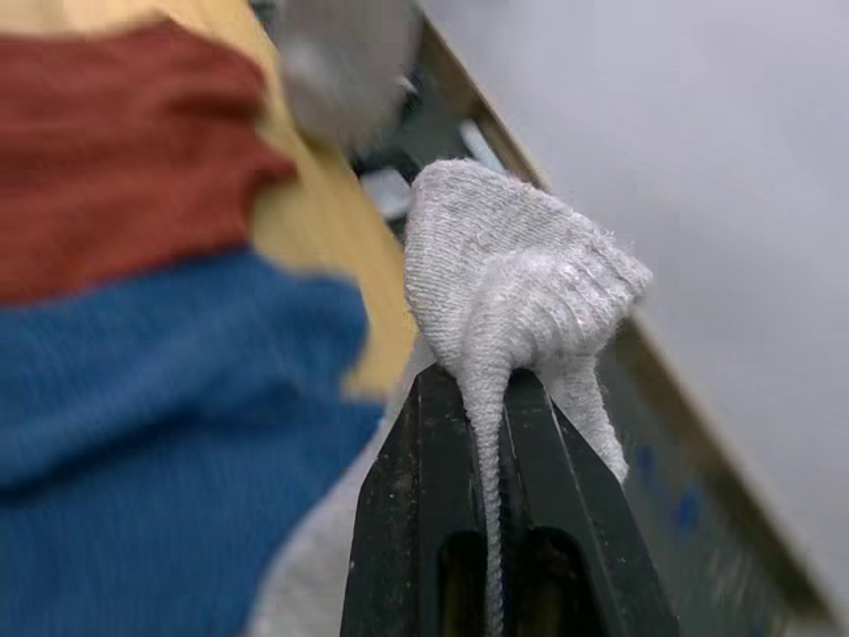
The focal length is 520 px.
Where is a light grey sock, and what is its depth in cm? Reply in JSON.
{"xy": [346, 49], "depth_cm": 28.1}
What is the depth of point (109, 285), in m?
0.230
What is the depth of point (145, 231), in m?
0.253
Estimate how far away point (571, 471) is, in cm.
6.4
